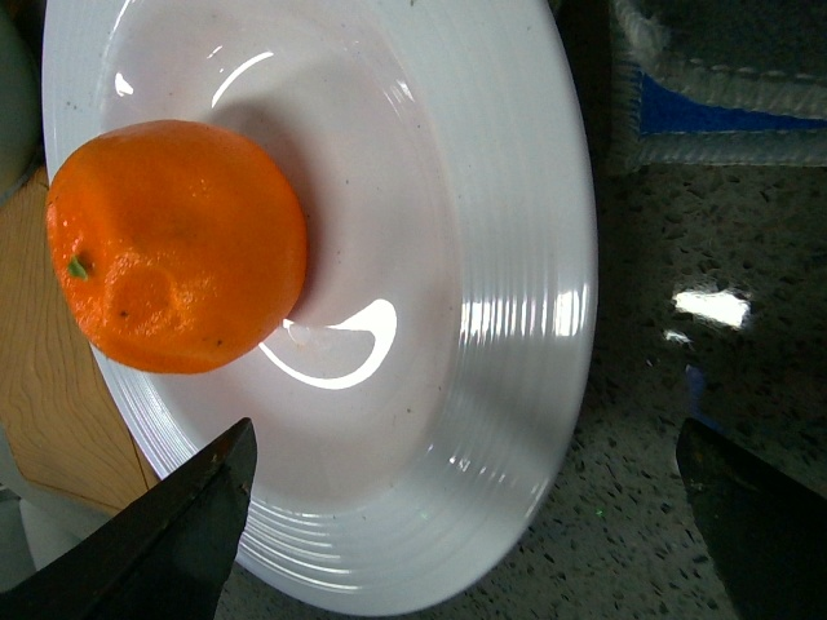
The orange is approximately 7.1 cm in width.
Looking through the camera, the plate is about 10.3 cm away.
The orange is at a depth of 12.7 cm.
